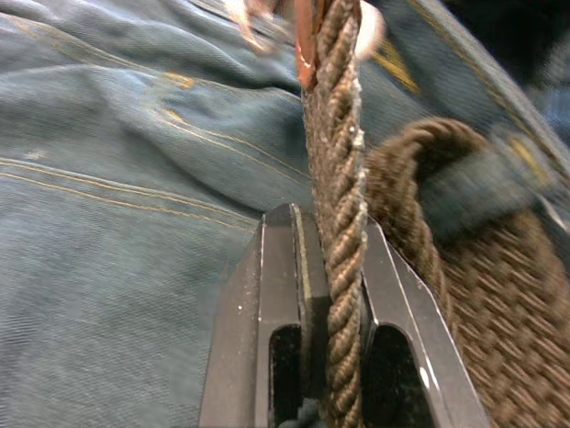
the spot at [407, 210] depth from viewpoint:
0.10 m
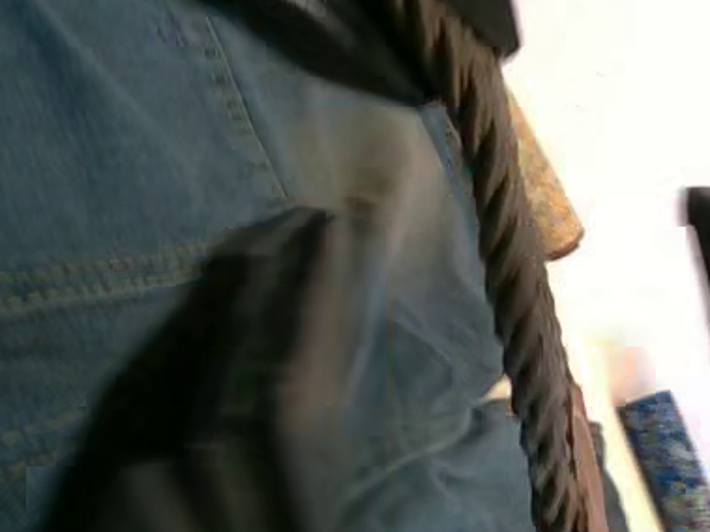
the strap at [512, 315] depth from viewpoint:
0.10 m
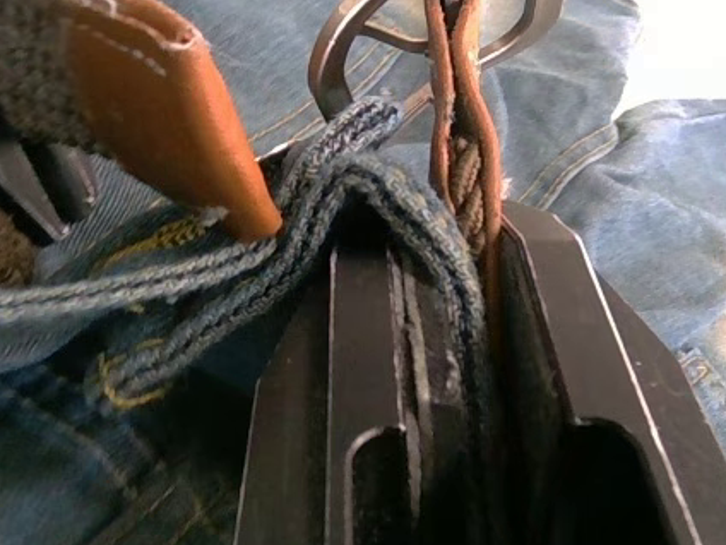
the spot at [584, 149] depth from viewpoint:
0.26 m
